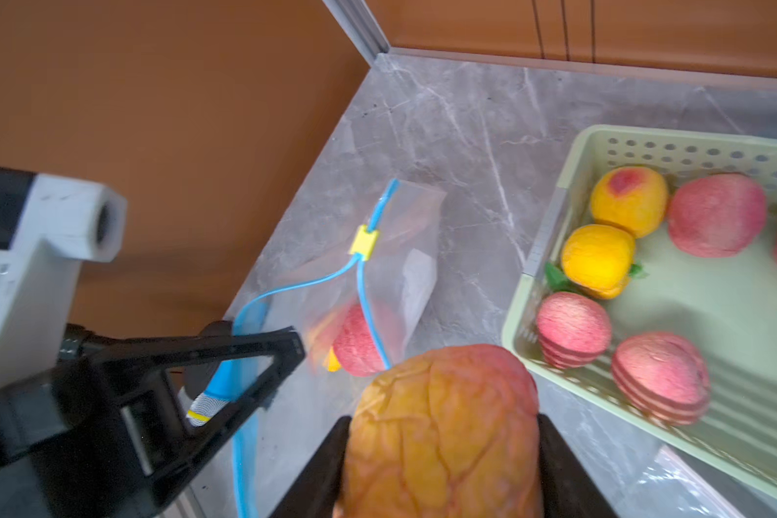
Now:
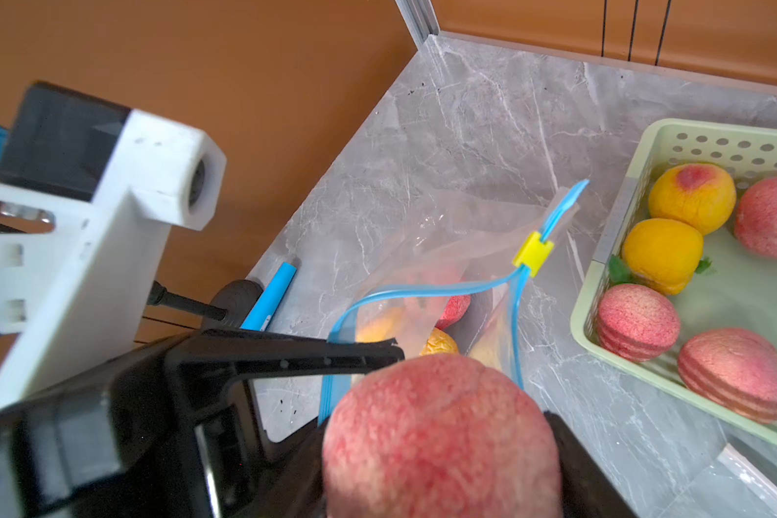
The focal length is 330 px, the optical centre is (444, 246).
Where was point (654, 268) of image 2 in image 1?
[588, 275]
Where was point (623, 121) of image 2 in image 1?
[563, 125]
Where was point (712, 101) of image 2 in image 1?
[645, 95]
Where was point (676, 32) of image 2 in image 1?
[606, 29]
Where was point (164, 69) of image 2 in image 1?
[110, 131]
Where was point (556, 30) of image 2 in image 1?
[496, 37]
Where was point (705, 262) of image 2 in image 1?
[637, 266]
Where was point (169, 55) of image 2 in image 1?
[113, 118]
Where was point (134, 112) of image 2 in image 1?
moved
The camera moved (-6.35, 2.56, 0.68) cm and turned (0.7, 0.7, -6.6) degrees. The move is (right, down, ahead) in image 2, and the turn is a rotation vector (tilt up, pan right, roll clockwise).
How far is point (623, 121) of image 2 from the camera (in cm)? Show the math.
Same point in image 1: (563, 125)
Lens distortion: small, but non-square pixels can throw off triangulation
Depth ≈ 40.3 cm
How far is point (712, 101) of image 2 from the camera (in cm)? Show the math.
Same point in image 1: (645, 95)
Lens distortion: small, but non-square pixels can throw off triangulation
Depth ≈ 37.4 cm
